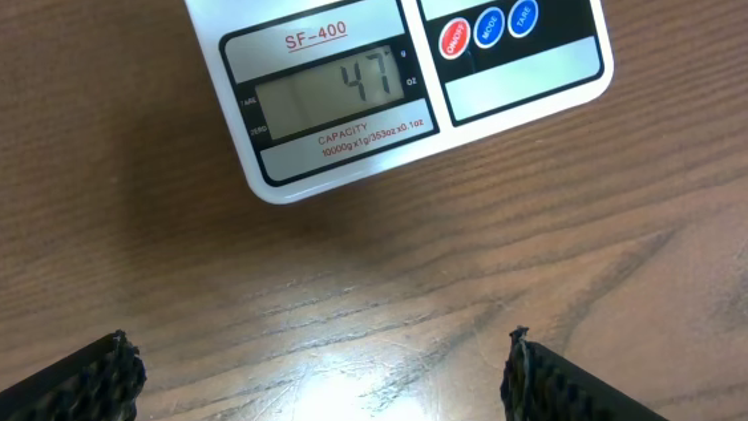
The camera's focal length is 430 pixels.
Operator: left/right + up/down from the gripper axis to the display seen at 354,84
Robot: Shift 0.011 m right and 0.046 m up.
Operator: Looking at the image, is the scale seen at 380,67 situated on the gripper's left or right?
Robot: Right for the scale seen at 380,67.
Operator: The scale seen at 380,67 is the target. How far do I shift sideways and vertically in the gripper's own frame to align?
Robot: It's 0.020 m right and 0.051 m up in the gripper's frame.
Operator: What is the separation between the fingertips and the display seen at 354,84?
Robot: 0.100 m in a straight line.
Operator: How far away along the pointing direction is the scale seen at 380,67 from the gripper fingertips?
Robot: Roughly 0.091 m.
